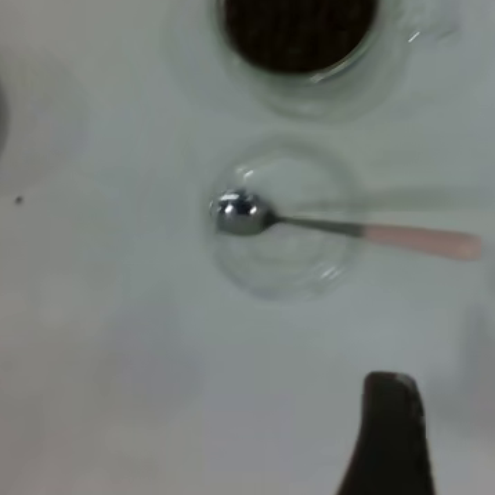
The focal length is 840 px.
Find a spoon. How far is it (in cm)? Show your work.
Position in the image: (335, 226)
Opposite edges: (212, 209), (477, 236)
Size in pixels = √((477 − 212)² + (236 − 209)²) = 266 px
Physical size ≈ 14.7 cm
Depth = focal length × physical size / size in pixels = 840 × 14.7 / 266 = 46.4 cm
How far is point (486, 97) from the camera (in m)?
0.460
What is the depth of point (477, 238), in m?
0.450
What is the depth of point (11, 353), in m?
0.482
